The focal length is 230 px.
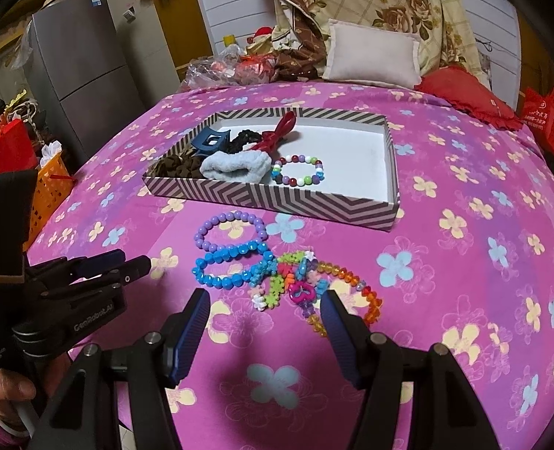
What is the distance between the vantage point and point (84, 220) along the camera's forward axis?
314 millimetres

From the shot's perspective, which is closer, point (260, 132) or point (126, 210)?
point (126, 210)

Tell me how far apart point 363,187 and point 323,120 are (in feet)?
0.586

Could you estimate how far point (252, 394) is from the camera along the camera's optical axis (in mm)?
126

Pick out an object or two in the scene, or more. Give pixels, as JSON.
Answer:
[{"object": "orange bracelet", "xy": [362, 296]}, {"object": "purple bracelet", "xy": [229, 230]}, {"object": "multicoloured bead bracelet", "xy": [298, 171]}, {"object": "red bag", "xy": [546, 119]}, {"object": "colourful charm bracelet", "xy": [292, 281]}, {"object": "blue bracelet", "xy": [229, 265]}]

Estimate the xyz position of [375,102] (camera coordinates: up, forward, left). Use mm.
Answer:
(286, 434, -232)

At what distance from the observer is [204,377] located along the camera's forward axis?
13.7 cm

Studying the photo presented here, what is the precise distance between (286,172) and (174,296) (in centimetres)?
20.0

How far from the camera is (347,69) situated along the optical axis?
716 millimetres

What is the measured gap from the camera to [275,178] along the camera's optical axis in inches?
10.75

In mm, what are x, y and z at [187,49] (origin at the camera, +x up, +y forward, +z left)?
(1135, 1031, 541)

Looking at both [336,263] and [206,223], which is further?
[206,223]

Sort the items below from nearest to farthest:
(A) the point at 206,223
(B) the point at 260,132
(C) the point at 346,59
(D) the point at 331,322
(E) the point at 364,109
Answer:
(D) the point at 331,322, (A) the point at 206,223, (B) the point at 260,132, (E) the point at 364,109, (C) the point at 346,59

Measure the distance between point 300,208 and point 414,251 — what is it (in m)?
0.121

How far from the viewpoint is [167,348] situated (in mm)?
66

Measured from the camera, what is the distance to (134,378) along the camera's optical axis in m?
0.047

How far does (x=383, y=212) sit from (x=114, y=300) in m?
0.221

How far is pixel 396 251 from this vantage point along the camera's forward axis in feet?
0.623
